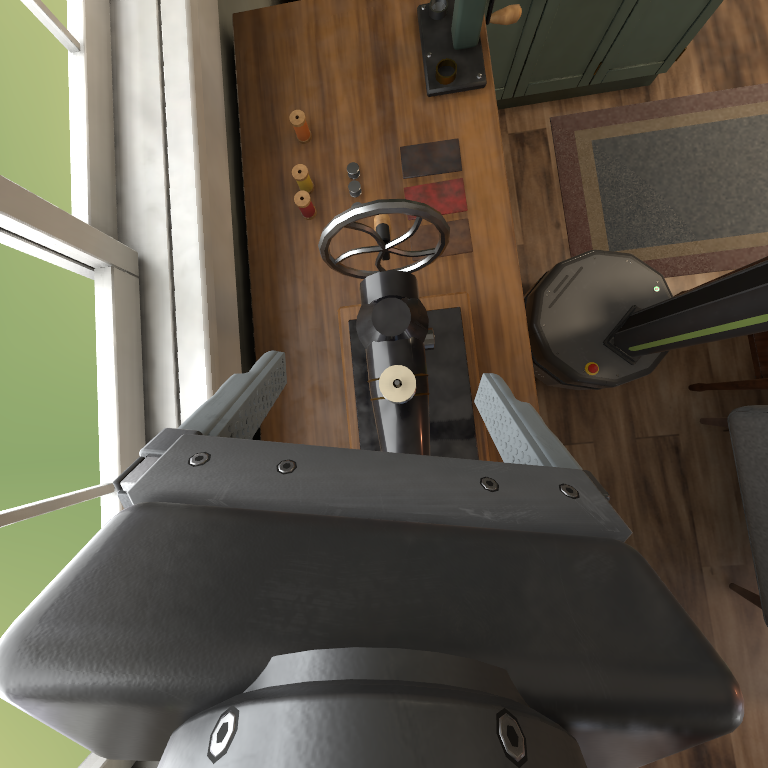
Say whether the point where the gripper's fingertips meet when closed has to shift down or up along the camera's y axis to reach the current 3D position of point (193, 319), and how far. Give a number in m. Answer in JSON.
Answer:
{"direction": "up", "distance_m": 0.090}

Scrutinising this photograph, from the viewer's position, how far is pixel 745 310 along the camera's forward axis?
626 mm

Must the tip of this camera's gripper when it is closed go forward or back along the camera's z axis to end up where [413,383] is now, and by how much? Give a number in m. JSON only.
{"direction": "forward", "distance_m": 0.078}

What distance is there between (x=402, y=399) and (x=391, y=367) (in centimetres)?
2.9

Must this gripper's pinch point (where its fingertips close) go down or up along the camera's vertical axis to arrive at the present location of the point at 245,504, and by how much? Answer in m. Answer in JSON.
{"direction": "down", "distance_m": 0.029}

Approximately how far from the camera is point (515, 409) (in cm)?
12.8

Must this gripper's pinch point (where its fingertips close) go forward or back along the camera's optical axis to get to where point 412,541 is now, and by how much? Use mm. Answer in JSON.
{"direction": "back", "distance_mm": 109}

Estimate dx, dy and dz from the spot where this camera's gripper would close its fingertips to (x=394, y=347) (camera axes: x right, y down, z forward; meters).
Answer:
(0.011, -0.033, 0.124)

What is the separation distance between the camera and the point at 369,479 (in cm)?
6.8

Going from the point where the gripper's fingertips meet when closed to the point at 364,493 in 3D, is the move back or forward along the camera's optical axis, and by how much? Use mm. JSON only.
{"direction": "back", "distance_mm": 99}

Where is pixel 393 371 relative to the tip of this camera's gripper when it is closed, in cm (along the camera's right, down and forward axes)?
(0.8, -0.7, 8.0)

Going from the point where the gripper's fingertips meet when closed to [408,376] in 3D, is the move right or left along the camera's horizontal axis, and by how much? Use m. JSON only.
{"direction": "right", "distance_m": 0.021}

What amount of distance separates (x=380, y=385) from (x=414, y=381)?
2.9 centimetres

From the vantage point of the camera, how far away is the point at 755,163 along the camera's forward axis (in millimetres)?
1283

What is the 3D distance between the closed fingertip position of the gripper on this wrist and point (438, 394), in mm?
338

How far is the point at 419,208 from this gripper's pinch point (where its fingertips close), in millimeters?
193

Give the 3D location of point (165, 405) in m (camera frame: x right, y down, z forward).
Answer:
(-0.312, 0.031, 0.405)

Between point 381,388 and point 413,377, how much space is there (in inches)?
1.14

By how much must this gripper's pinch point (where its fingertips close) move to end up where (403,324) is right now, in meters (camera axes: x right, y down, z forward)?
(0.020, -0.056, 0.121)

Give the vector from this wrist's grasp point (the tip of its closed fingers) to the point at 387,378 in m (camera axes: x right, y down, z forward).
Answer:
(0.003, -0.001, 0.080)
